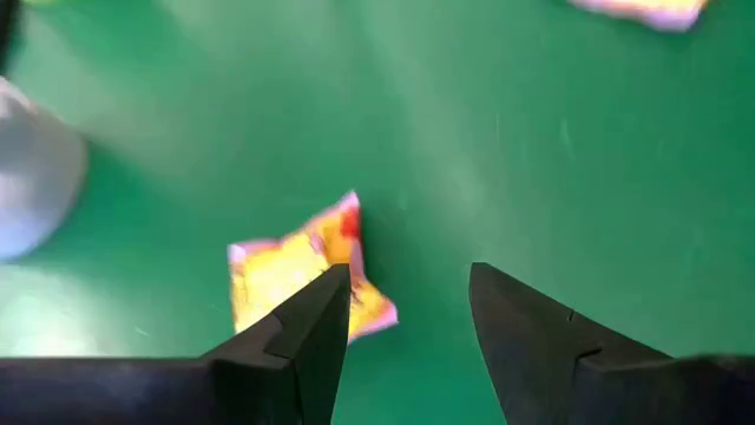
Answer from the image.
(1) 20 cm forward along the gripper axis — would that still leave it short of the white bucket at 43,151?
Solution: nope
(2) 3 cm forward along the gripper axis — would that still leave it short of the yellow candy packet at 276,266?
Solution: yep
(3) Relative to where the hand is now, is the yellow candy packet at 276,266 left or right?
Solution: Pretty sure it's left.
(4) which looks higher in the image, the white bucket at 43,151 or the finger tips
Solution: In the image, the white bucket at 43,151 appears higher than the finger tips.
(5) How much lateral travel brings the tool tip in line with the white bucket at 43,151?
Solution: 236 mm to the left or so.
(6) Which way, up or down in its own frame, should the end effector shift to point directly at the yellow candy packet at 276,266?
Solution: Go down.
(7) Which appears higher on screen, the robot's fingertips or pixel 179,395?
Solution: In the photo, the robot's fingertips appear higher than pixel 179,395.
